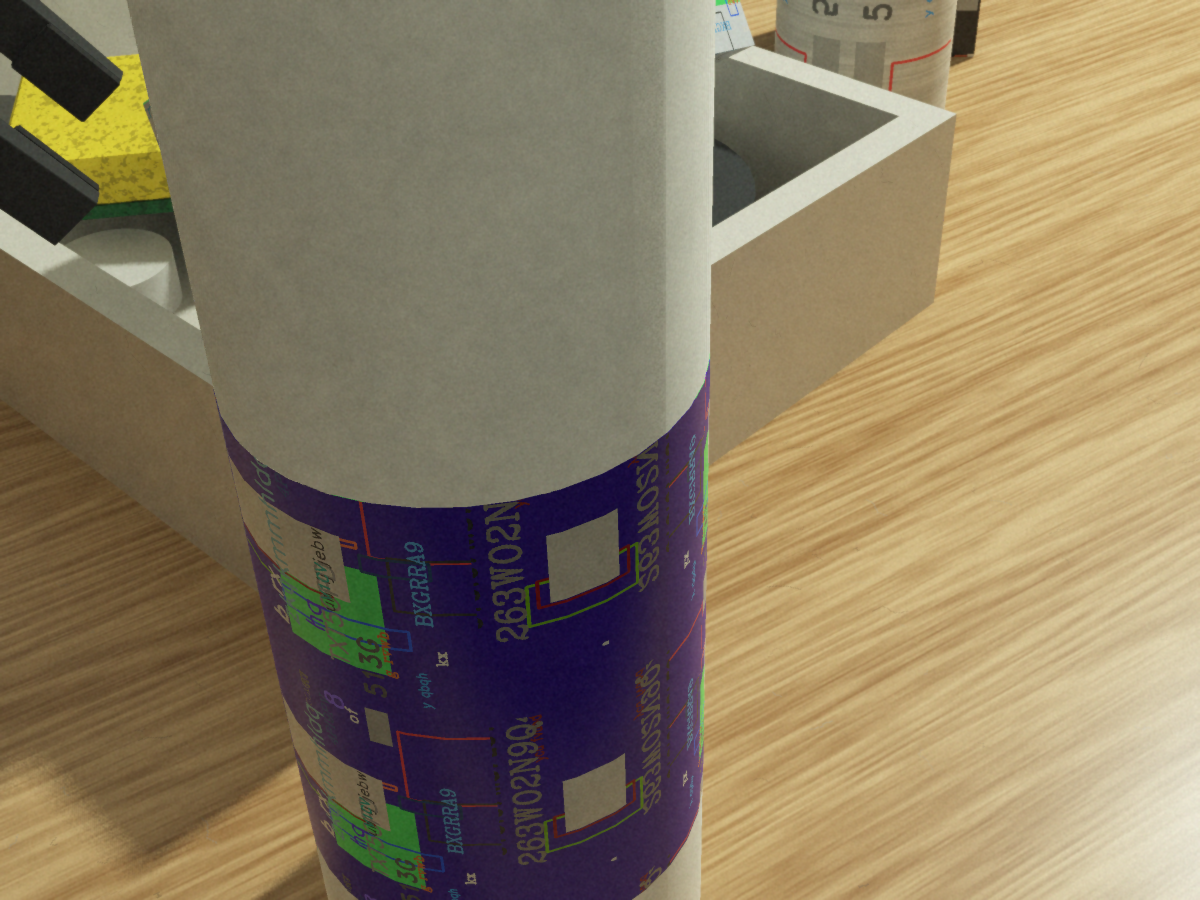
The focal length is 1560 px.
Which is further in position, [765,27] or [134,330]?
[765,27]

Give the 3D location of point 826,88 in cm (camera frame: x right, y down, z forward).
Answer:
(7.9, -12.6, 54.2)

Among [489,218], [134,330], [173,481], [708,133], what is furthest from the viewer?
[173,481]

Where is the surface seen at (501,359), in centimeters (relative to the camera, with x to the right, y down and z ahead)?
(-1.4, -1.3, 22.8)

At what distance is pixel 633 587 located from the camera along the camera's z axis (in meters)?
0.269

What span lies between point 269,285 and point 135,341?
222mm

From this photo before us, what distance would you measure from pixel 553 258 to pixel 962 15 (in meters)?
0.559

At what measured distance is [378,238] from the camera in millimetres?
214

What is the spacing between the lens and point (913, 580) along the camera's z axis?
0.453m

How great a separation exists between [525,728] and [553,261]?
0.094 m

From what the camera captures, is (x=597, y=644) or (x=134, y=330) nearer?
(x=597, y=644)

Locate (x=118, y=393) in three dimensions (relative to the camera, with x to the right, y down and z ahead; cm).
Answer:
(-14.2, -1.7, 46.0)

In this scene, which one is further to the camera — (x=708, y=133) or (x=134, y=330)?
(x=134, y=330)

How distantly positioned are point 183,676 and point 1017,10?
21.72 inches

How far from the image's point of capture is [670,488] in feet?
0.871

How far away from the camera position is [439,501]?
24.3cm

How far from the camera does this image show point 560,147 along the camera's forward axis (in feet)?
0.693

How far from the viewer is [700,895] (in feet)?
1.211

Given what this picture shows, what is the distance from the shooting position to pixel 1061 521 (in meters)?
0.472

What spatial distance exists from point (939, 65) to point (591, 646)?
44.1 cm

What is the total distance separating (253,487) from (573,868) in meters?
0.102

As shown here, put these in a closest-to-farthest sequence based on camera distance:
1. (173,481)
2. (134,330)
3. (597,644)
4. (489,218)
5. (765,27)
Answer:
(489,218) < (597,644) < (134,330) < (173,481) < (765,27)

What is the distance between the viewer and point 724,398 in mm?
488
